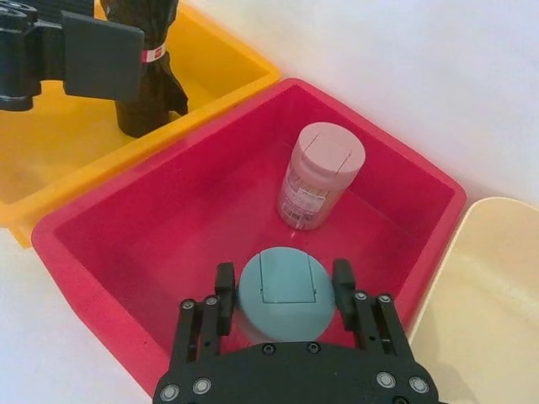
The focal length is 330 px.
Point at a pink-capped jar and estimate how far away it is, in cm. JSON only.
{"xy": [328, 153], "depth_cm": 22.6}
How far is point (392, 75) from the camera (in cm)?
26.5
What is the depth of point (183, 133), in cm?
22.9
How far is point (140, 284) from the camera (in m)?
0.23
